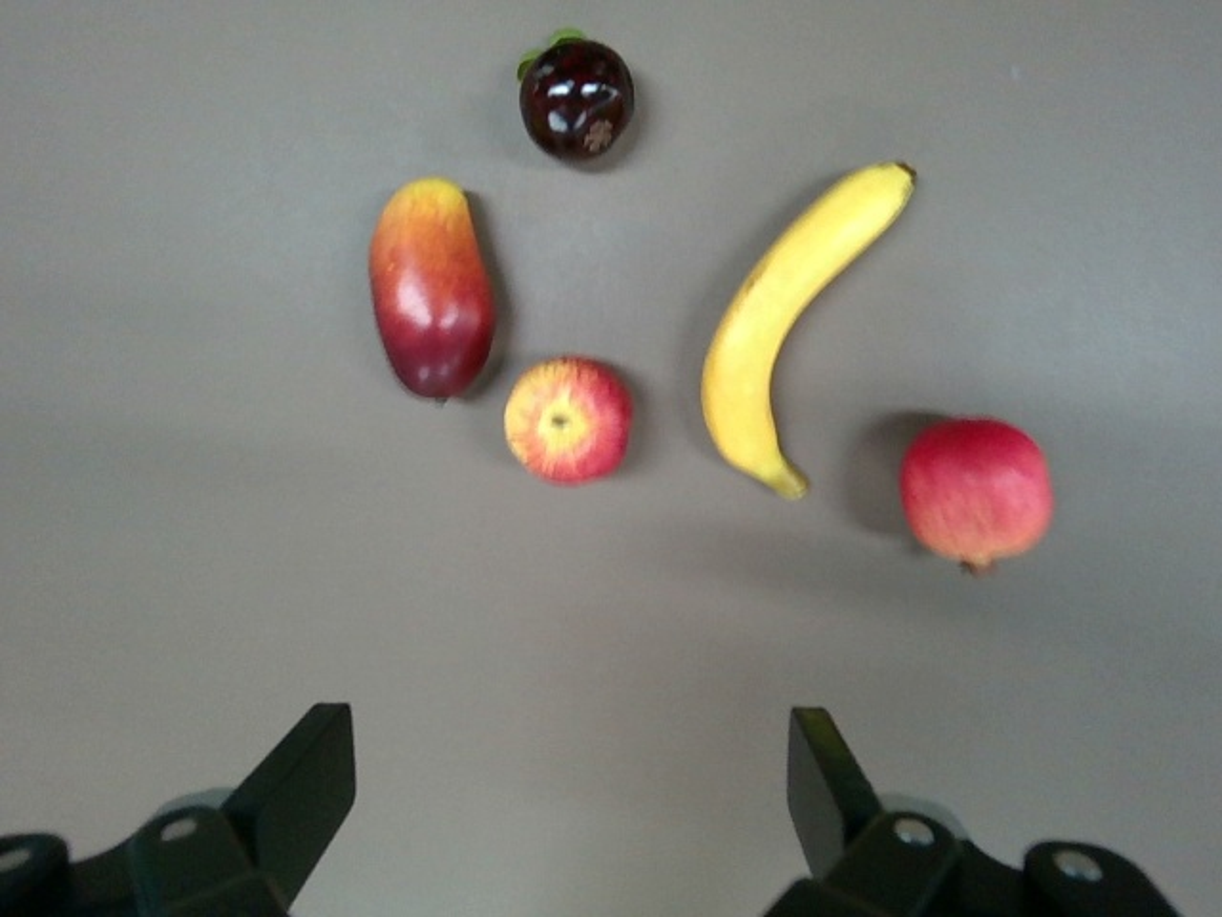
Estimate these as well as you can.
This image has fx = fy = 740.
[request] If the photo is trimmed a little at a time from the top, which of the apple at 569,405 or the banana at 854,211 gets cut off first?
[reply] the banana
[request] Which edge of the photo, left or right, is the banana at 854,211 nearer to?
[reply] right
[request] Does a tool sliding straight from the apple at 569,405 to the red fruit at 974,472 move toward the image's left edge?
[reply] no
[request] Suppose the apple at 569,405 gets towed away from the red fruit at 974,472. Which side of the apple at 569,405 is at the back, right or left?
[reply] right
